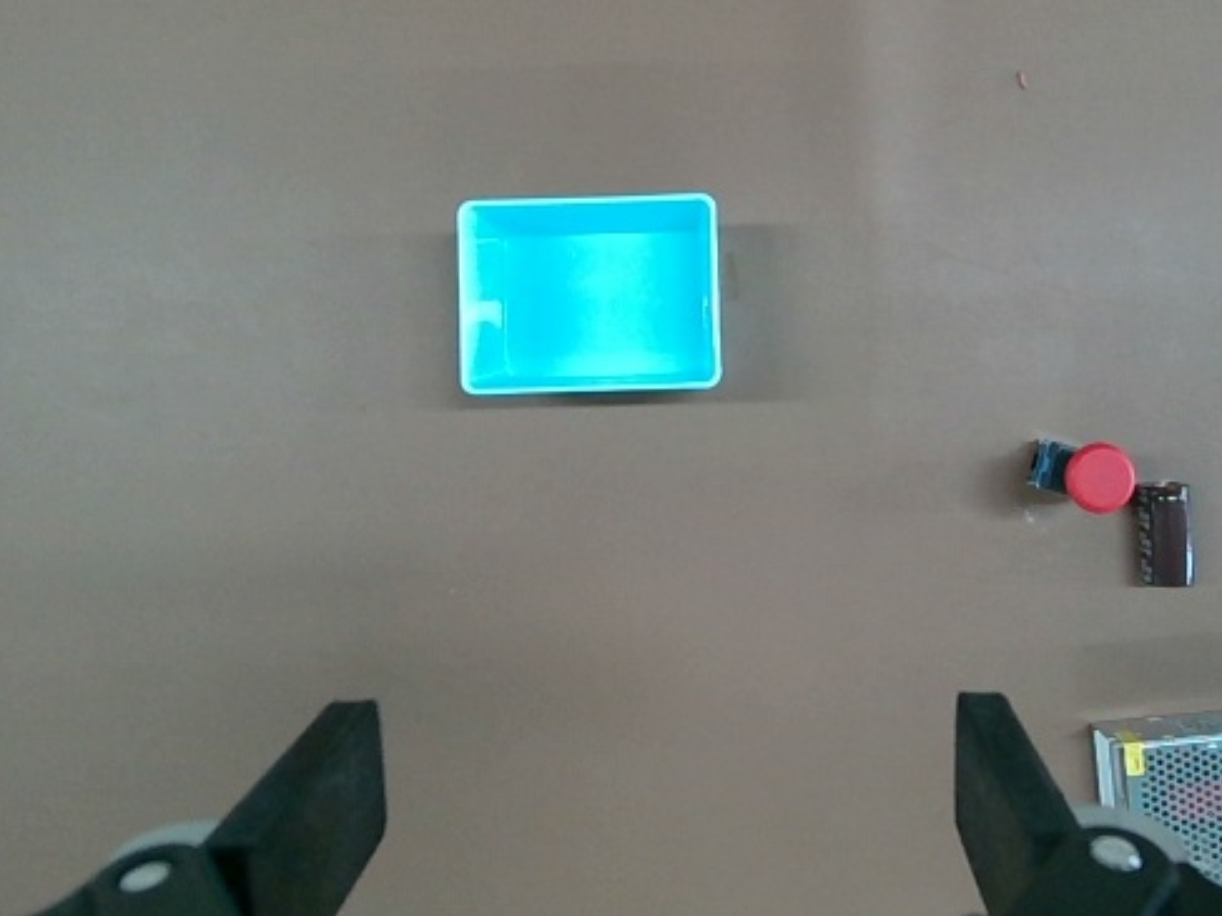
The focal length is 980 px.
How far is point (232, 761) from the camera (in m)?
0.596
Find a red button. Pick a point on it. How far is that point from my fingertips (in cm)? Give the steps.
Where the fingertips would meet: pixel (674, 719), depth: about 16.4 cm
Red button: pixel (1097, 478), depth: about 52.8 cm
Ahead = object depth - fingertip depth = 52.8 - 16.4 = 36.4 cm
Right of the fingertips: about 20.7 cm
Down from the fingertips: about 0.6 cm
Straight-line distance = sqrt(ahead^2 + right^2 + down^2) = sqrt(36.4^2 + 20.7^2 + 0.6^2) = 41.9 cm
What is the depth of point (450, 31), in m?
0.615
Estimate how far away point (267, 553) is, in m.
0.601
